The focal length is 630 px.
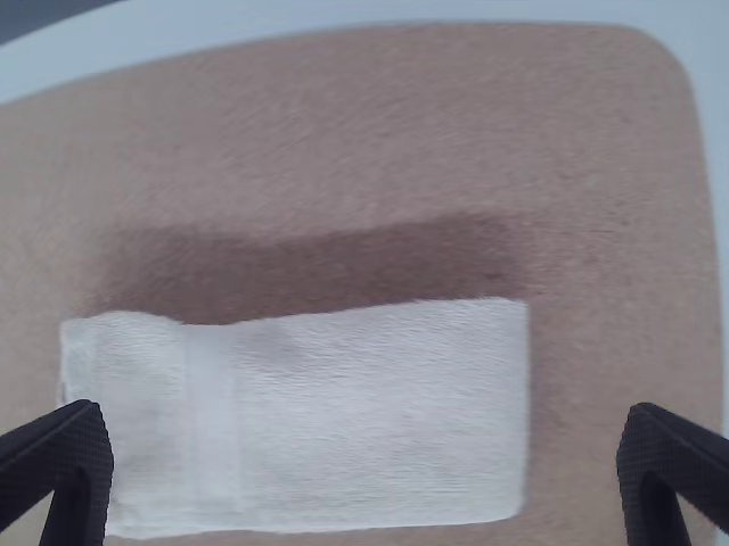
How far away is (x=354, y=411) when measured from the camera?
0.935 ft

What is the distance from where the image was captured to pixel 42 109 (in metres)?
0.31

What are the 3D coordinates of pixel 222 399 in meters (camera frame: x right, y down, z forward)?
(-0.071, 0.054, 0.287)

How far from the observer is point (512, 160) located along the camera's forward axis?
0.30 meters

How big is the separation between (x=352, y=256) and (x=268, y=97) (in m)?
0.09

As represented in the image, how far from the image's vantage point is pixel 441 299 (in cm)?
29.3

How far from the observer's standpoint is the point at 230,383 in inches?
11.32

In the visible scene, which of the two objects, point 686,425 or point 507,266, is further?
point 507,266

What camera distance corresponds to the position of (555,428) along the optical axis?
11.24 inches

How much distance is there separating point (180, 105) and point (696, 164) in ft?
0.92

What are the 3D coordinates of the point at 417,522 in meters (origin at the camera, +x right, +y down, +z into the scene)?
(0.021, 0.112, 0.279)

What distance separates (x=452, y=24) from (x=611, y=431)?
0.23 metres

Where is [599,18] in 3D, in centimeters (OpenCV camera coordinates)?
(12.9, -15.3, 30.4)

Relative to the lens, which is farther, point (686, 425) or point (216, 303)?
point (216, 303)

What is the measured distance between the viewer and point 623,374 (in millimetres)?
287

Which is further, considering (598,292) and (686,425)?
(598,292)

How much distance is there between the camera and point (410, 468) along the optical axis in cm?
28.3

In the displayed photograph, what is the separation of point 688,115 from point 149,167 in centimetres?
29.4

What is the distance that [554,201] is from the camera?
29.4cm

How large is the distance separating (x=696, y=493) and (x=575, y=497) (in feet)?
0.76

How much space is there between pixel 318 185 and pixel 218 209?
51 mm
